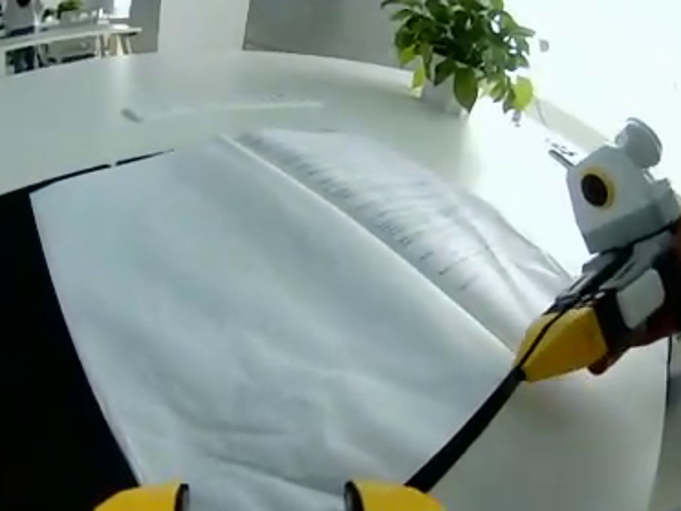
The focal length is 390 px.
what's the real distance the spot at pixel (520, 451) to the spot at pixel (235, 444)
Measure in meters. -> 0.137 meters
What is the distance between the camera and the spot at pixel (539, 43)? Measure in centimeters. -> 76.5 centimeters
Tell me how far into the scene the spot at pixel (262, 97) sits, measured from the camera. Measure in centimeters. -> 53.6 centimeters
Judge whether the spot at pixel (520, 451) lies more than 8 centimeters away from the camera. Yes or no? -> yes
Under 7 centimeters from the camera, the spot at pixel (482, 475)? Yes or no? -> no
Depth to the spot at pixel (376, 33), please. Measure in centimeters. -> 258.0 centimeters
